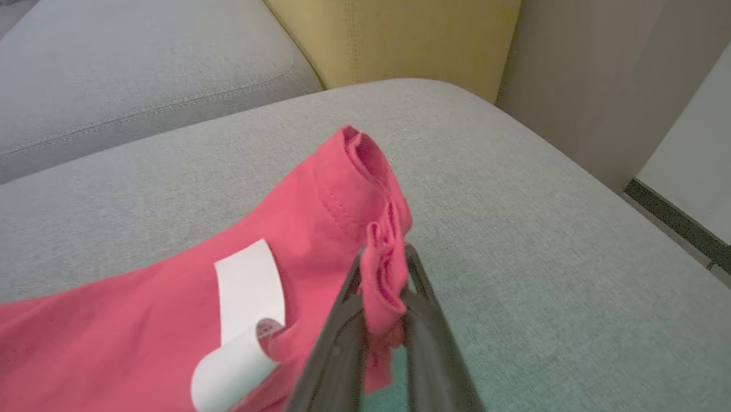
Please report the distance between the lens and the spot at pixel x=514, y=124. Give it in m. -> Approx. 0.307 meters.
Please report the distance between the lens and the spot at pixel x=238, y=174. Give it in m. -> Approx. 0.253 meters.
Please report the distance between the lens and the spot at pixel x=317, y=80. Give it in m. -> Approx. 0.521 meters.
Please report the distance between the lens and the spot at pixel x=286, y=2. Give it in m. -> Approx. 0.573 meters.
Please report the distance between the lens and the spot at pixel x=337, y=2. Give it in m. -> Approx. 0.415 meters.
